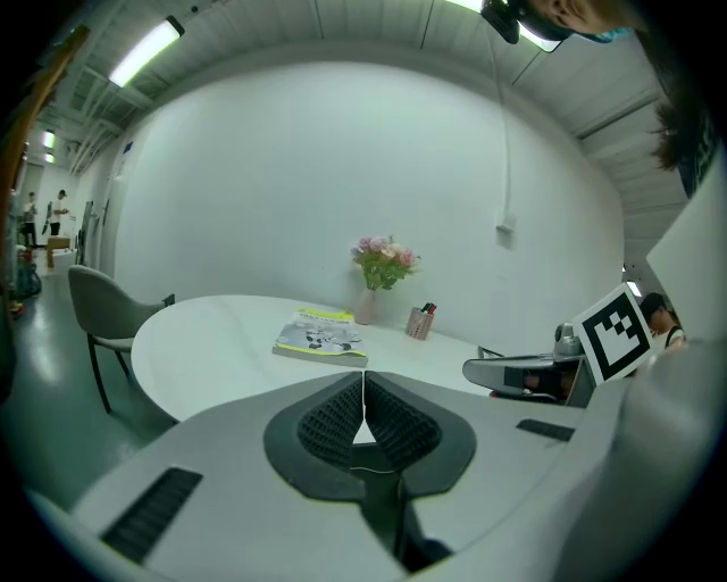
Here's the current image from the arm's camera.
Q1. How far away does the spot at pixel [287, 200] sit from the point where this was shot?
A1. around 0.681 m

Q2. Depth reading at the spot at pixel [485, 379]?
A2. around 0.147 m

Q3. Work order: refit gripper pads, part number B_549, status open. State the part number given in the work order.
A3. The part number is B_549.

Q4. I'd like the distance from the camera to the spot at pixel [370, 391].
A4. around 0.094 m

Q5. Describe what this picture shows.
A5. A fisheye view past a gripper's dark textured fingers shows a white table with several items on it, a grey chair to the left and a plain wall behind.

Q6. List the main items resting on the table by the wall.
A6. A book, a vase of flowers, a pen cup

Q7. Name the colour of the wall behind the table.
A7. White

